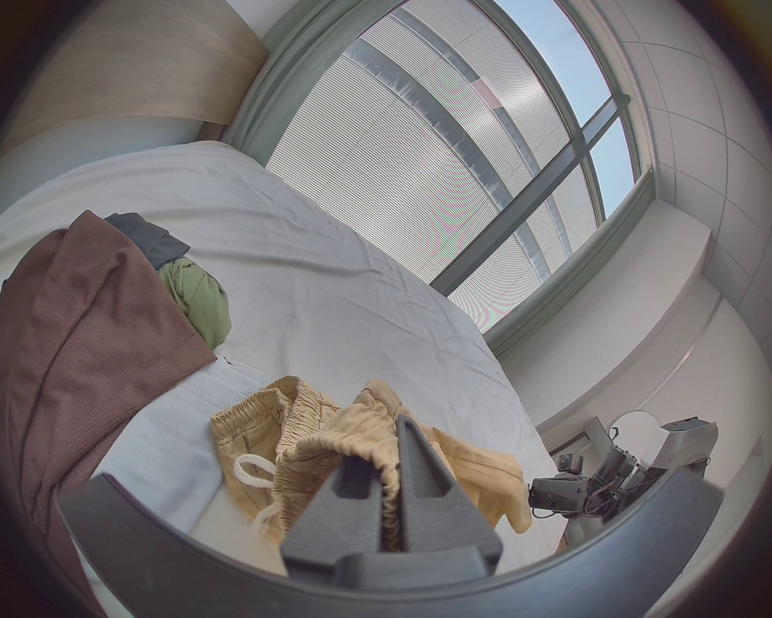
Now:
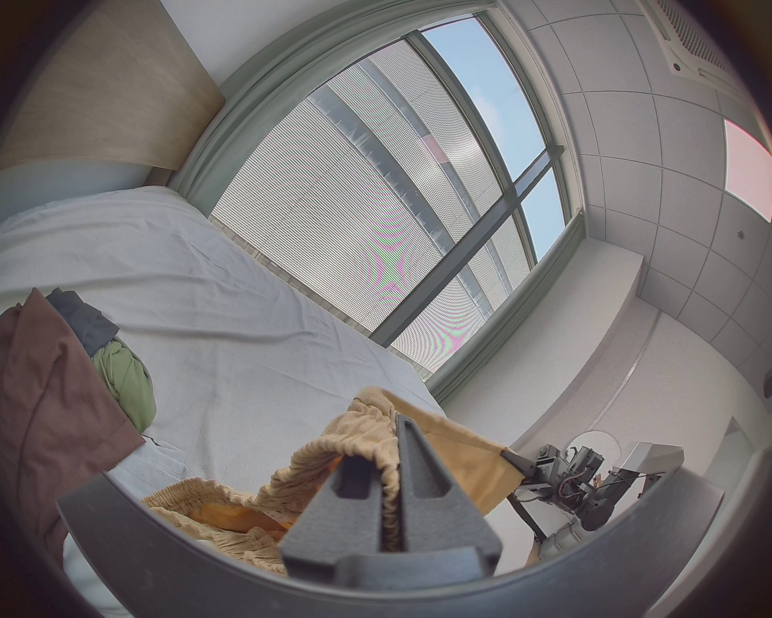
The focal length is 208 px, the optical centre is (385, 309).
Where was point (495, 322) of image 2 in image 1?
[554, 283]
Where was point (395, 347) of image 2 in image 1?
[451, 300]
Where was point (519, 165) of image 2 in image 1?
[586, 110]
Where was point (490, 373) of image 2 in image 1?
[548, 334]
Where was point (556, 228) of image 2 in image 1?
[625, 184]
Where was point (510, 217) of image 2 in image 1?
[578, 167]
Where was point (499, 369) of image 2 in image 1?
[558, 331]
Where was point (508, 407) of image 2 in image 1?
[563, 371]
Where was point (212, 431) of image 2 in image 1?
[291, 352]
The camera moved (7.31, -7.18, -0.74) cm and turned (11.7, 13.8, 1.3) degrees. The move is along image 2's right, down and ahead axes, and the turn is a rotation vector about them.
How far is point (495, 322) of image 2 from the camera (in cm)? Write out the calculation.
Match in image 1: (554, 283)
Lens distortion: too large to triangulate
Depth by eye ~ 178.2 cm
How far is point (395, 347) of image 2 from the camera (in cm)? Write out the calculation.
Match in image 1: (451, 300)
Lens distortion: small
Without the rotation = (451, 300) rotated by (-11.7, -13.8, -1.3) degrees = (399, 342)
Shift in y = 342 - 347 = -5 px, too small to triangulate
Depth by eye ~ 160.3 cm
